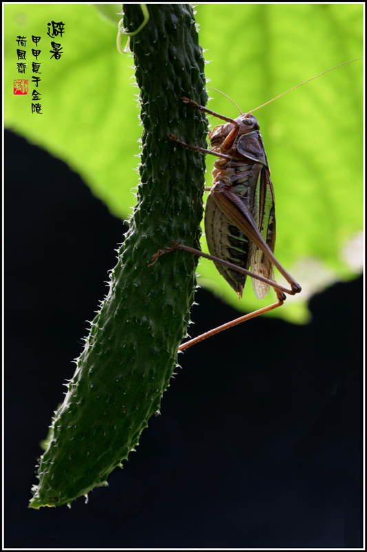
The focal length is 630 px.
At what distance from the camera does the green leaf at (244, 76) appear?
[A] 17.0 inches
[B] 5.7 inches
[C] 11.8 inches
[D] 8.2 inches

[B]

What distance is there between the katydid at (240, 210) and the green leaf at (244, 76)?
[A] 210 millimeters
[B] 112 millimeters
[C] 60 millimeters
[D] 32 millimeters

[D]

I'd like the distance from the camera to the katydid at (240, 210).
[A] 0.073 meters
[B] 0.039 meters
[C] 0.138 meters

[C]

